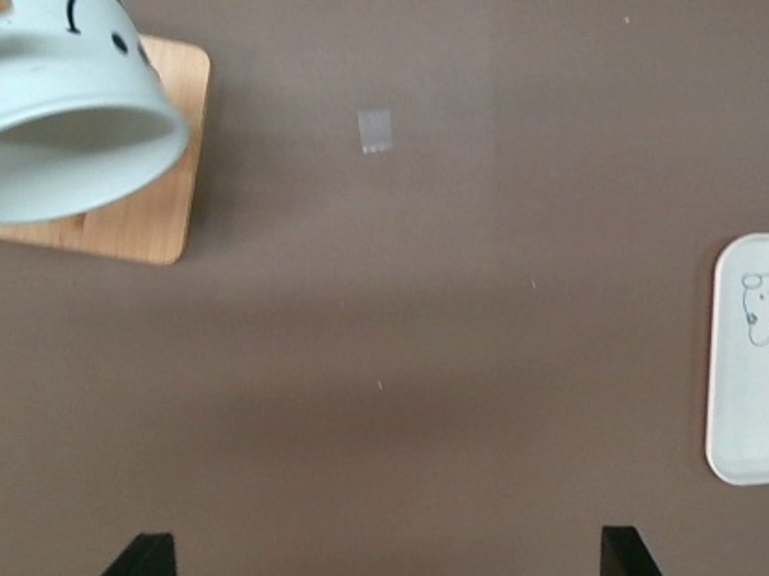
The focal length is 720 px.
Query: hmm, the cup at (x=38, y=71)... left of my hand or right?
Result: Horizontally, the cup at (x=38, y=71) is offset from the gripper to the left.
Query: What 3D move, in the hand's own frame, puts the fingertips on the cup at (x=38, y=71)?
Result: The hand-frame displacement from the fingertips to the cup at (x=38, y=71) is 12.2 cm left, 12.2 cm up and 8.2 cm forward.
